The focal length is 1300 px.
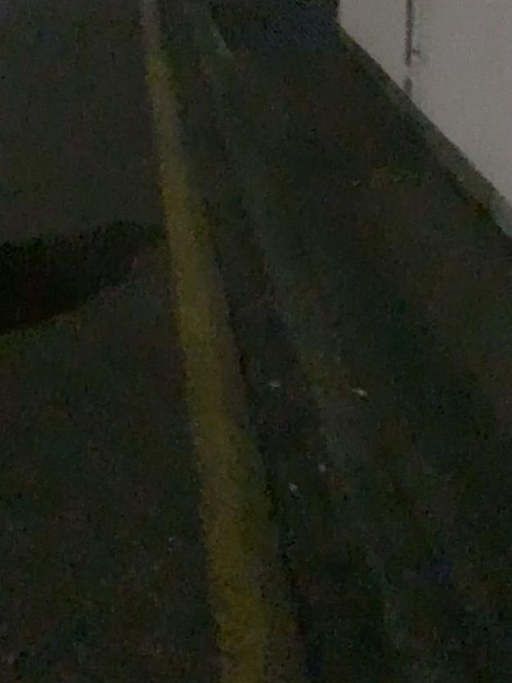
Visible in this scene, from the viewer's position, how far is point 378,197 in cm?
425

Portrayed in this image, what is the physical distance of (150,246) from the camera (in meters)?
3.99

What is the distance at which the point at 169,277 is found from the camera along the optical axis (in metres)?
3.76

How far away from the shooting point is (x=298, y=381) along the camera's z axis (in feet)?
10.3

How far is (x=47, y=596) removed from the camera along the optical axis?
234 cm

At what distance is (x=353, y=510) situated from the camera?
261 centimetres

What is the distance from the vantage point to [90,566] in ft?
7.99

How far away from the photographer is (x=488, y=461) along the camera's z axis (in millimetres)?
2731

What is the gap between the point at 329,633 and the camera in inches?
89.6
